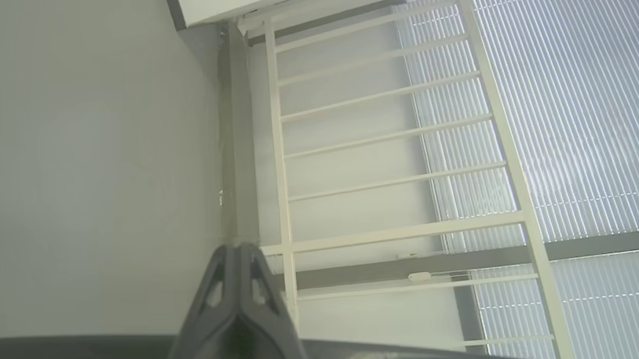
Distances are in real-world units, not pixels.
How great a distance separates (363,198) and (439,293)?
16.61 inches

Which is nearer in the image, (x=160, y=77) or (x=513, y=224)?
(x=160, y=77)

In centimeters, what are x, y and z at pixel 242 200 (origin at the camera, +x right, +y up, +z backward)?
(-29.3, -8.2, -145.5)

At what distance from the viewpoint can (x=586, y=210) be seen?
1489 mm

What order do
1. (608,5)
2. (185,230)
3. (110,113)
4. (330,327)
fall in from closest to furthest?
(110,113) → (185,230) → (330,327) → (608,5)

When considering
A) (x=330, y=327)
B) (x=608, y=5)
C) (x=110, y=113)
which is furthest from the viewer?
(x=608, y=5)

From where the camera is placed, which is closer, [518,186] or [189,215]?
[189,215]

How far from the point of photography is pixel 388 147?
150.8cm

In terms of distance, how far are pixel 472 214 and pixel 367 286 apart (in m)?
0.45

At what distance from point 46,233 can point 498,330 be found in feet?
4.54

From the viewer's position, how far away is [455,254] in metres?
1.43

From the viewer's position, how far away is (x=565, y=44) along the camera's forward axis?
167.1cm

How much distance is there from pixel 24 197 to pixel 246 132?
1.10m

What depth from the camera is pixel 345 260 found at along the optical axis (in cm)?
144.9

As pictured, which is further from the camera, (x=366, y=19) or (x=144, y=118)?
(x=366, y=19)

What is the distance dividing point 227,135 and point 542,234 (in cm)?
121.3

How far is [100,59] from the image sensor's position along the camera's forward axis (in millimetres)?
874

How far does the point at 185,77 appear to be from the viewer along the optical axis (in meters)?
1.36

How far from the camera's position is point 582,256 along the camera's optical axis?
1.45 meters

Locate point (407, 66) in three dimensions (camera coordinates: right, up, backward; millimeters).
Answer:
(341, 444, -1636)

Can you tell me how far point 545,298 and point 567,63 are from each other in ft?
2.97

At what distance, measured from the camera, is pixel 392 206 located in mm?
1433

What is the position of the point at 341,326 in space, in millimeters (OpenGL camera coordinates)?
(80, -539, -1389)
